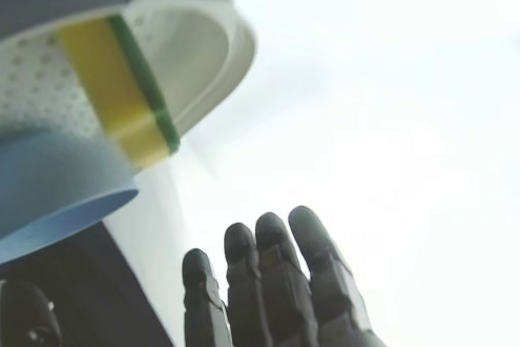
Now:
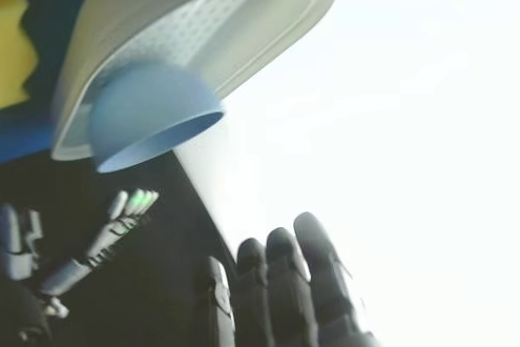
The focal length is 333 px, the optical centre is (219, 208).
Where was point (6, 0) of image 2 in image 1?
out of view
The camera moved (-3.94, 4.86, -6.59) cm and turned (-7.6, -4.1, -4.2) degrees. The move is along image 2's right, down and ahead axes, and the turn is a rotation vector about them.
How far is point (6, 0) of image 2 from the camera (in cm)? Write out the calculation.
Match in image 1: out of view, so can't triangulate
Depth ≈ 12.1 cm
